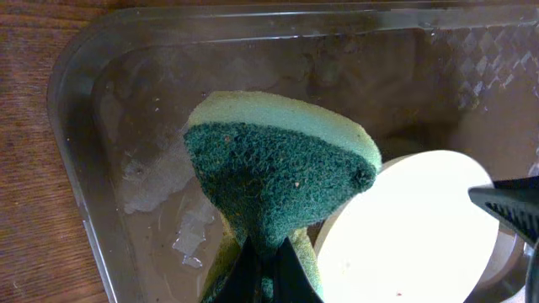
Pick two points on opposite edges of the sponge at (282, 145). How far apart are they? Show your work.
Physical size ≈ 4.5 cm
Opposite edges: (208, 198), (330, 112)
Size in the image = √((330 − 208)² + (198 − 112)²) = 149 px
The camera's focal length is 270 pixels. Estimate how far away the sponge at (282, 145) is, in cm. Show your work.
Depth = focal length × physical size / size in the image = 270 × 4.5 / 149 = 8.2 cm
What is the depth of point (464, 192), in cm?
23.2
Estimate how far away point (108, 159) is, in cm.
14.7
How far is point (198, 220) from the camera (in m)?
0.17
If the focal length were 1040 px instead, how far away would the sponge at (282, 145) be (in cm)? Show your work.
Depth = focal length × physical size / size in the image = 1040 × 4.5 / 149 = 31.4 cm
